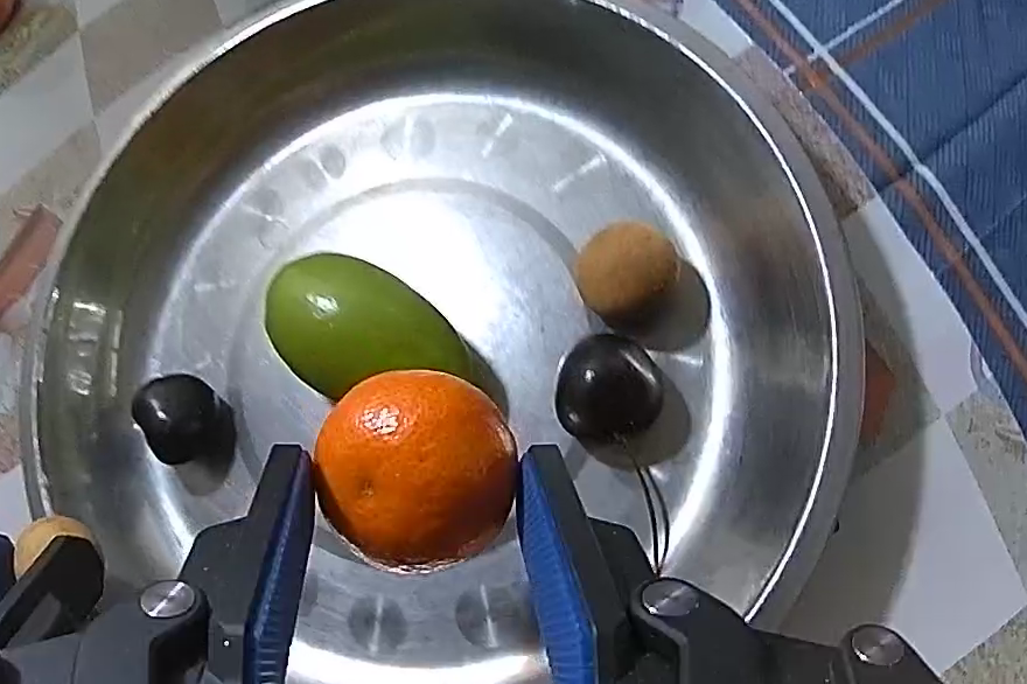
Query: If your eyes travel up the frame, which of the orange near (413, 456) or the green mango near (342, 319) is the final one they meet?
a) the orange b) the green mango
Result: b)
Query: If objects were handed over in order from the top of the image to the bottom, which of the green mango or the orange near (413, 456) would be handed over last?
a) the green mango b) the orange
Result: b)
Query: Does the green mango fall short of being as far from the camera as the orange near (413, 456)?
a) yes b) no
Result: b)
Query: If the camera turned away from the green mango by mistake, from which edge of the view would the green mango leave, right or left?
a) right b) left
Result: b)
